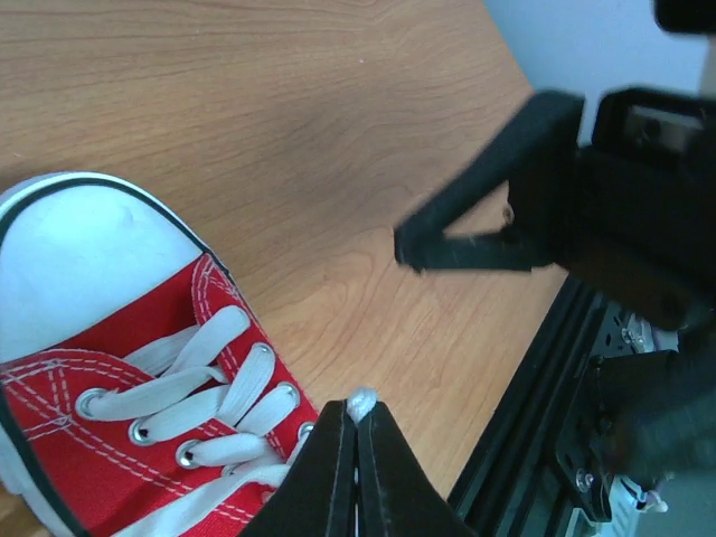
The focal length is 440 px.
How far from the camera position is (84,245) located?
131 mm

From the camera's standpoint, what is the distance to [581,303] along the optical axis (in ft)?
1.364

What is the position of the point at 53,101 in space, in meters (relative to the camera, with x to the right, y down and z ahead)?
(-0.126, -0.071, 0.181)

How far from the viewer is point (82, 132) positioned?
184 millimetres

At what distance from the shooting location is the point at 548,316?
1.227 ft

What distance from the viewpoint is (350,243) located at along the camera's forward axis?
10.21 inches

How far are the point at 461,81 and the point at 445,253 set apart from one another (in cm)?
32.8

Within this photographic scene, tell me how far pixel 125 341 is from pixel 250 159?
13.0cm

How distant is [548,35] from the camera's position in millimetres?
529

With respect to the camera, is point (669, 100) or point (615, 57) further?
point (615, 57)

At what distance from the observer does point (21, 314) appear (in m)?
0.119

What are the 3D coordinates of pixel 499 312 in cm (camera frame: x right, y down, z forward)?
(11.0, 3.2, 33.1)

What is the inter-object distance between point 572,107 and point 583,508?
0.962 feet

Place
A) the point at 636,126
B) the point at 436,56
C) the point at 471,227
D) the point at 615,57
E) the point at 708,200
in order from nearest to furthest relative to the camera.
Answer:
the point at 708,200 → the point at 636,126 → the point at 471,227 → the point at 436,56 → the point at 615,57

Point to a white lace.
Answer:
[361,404]

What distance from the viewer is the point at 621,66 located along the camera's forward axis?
0.503 meters

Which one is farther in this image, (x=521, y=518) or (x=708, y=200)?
(x=521, y=518)

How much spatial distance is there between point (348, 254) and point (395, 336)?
0.182 ft
